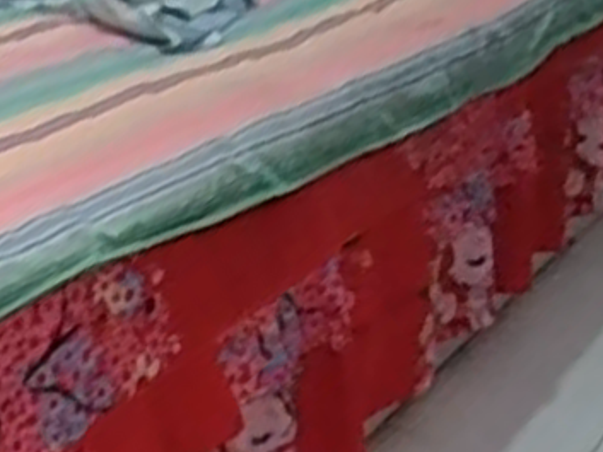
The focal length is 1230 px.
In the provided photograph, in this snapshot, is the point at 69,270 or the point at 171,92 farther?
the point at 171,92

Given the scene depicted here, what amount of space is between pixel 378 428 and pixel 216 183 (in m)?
0.430

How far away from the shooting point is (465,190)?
154.3 cm

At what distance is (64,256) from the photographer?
0.954 meters

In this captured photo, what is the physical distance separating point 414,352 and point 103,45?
1.683ft

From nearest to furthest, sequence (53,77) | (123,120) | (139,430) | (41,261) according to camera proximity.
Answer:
(41,261) → (139,430) → (123,120) → (53,77)

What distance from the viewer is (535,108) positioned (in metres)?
1.685

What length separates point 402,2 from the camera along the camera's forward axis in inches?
60.68

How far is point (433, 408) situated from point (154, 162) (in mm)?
623

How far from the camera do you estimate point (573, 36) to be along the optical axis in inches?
70.88

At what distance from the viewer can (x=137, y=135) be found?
112.0 cm

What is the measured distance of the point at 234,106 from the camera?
1235mm

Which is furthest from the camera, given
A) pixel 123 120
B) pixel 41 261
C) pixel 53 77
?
pixel 53 77

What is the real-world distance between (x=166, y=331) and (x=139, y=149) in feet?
0.551

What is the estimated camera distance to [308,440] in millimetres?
1345

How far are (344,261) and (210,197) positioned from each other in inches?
8.42

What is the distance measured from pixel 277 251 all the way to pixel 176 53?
0.257 meters

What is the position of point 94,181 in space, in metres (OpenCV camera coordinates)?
(-0.171, -0.037, 1.015)

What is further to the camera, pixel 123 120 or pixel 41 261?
pixel 123 120

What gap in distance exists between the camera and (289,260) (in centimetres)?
130.0

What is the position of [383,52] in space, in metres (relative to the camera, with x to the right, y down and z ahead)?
(0.096, -0.203, 1.452)

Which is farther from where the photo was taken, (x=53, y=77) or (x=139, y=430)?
(x=53, y=77)

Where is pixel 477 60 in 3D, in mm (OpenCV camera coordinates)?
(214, -201, 1512)
